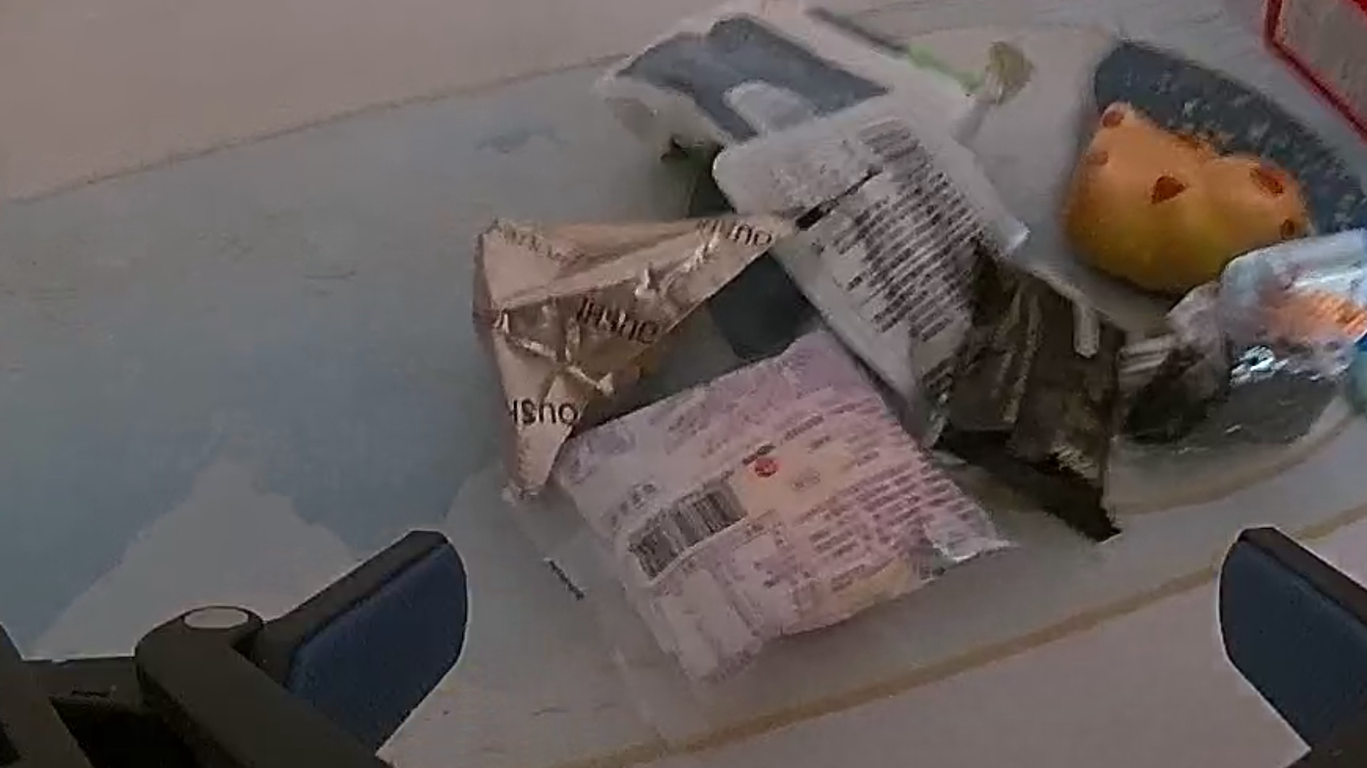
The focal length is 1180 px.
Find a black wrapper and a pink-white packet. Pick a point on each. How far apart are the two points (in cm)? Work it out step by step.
Black wrapper: pixel (1022, 393), depth ≈ 28.9 cm
Pink-white packet: pixel (773, 504), depth ≈ 26.3 cm
Offset in the image plane ≈ 6.4 cm
Depth offset = 28.9 - 26.3 = 2.6 cm
Straight-line distance = sqrt(offset in the image plane^2 + depth offset^2) = sqrt(6.4^2 + 2.6^2) = 6.9 cm
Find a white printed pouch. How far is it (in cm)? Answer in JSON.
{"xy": [875, 234], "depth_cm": 33.1}
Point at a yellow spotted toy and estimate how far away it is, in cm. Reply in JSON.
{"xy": [1180, 198], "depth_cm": 33.5}
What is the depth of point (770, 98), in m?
0.363
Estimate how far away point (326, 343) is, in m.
0.348
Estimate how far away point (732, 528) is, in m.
0.259
